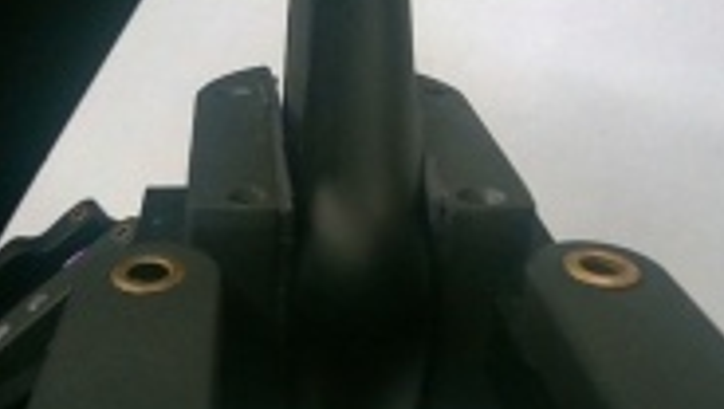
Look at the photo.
The camera is separated from the spot at (399, 407) by 8.9 centimetres.
Seen from the camera, the spot at (576, 139) lies at a depth of 26.6 centimetres.
The spot at (533, 139) and the spot at (344, 371) differ in depth, and the closer of them is the spot at (344, 371).
Ranking the spot at (17, 332) and the spot at (356, 159) by depth, the farther comes out as the spot at (17, 332).
The distance between the lens and the spot at (340, 182) is 8.8 centimetres.
A straight line from the spot at (340, 182) to the spot at (344, 371) would be 1.9 centimetres long.
